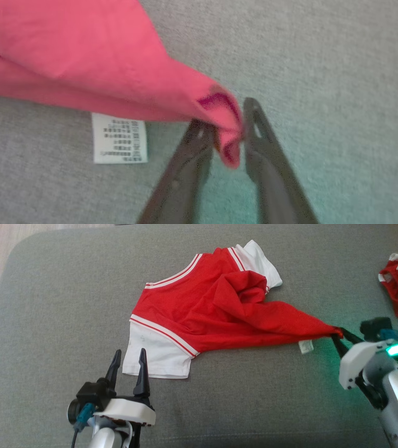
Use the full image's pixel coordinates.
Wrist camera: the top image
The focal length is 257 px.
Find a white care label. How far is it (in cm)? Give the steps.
Position in the image: (120, 137)
Edges: (93, 138), (146, 138)
Size in pixels = 146 − 93 = 53 px
Physical size ≈ 2.6 cm
Distance from the camera = focal length × physical size ÷ size in pixels = 257 × 2.6 ÷ 53 = 12.6 cm
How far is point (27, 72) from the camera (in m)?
0.110
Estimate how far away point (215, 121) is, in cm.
9.4
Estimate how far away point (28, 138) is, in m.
0.124
